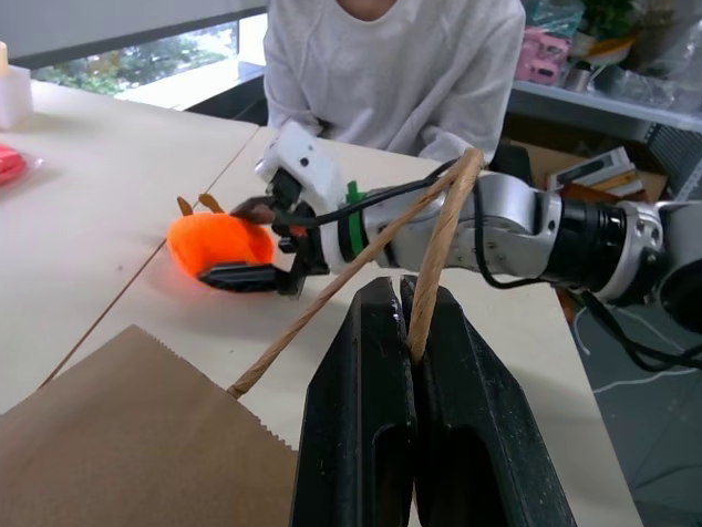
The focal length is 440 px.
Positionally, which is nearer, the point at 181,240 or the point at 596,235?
the point at 596,235

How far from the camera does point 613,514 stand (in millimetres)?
275

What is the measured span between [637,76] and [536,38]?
1.170ft

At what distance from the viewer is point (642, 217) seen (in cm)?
27.1

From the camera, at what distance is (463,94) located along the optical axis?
2.468ft

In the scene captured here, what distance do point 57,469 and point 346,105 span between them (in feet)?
2.68

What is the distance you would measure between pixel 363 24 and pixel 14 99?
517 millimetres

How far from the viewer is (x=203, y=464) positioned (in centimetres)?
9.0

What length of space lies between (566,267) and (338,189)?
0.16m

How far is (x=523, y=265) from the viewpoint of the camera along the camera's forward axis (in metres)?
0.28

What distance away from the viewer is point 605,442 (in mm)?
314

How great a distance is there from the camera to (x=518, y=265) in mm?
283

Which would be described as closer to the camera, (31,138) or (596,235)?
(596,235)

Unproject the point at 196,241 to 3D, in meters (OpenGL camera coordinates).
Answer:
(-0.122, 0.017, -0.344)

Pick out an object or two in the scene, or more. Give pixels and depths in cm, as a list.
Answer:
- orange plush toy [213, 241]: 35.0 cm

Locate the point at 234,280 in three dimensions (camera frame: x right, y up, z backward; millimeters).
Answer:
(-92, -14, -343)

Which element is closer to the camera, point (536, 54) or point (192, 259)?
point (192, 259)

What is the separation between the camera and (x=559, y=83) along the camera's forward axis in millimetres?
1330
